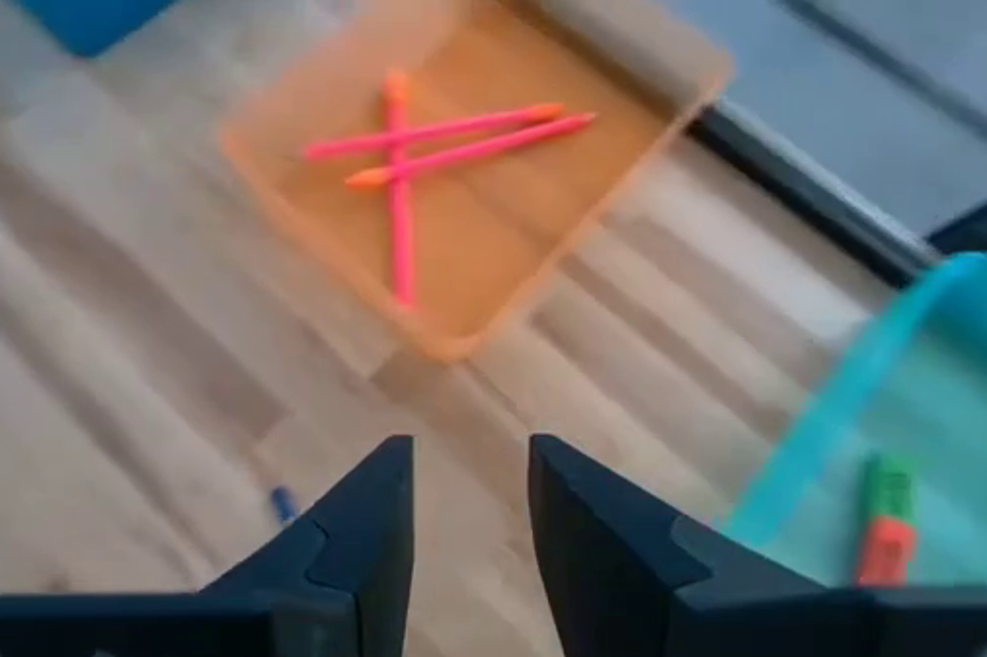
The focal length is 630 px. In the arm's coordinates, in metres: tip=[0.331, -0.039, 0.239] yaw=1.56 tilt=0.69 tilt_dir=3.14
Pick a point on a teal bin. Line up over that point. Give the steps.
Teal bin: pixel (921, 400)
Spot straight below the gripper: (442, 535)
Offset right in the picture ≈ 0.294 m
Offset up in the picture ≈ 0.081 m
Picture right, in the arm's axes = (cos(yaw), sin(yaw)) = (cos(1.56), sin(1.56)) = (0.011, 1.000)
Picture up, in the arm's axes = (-sin(yaw), cos(yaw)) = (-1.000, 0.011)
Move = offset right × picture right + offset up × picture up = 0.294 × (0.011, 1.000) + 0.081 × (-1.000, 0.011) = (-0.078, 0.295) m
New position = tip + move = (0.331, -0.039) + (-0.078, 0.295) = (0.253, 0.256) m
Distance to move = √((-0.078)² + 0.295²) = 0.305 m
Already lined up (within 0.02 m)? 0.305 ≥ 0.02, so no
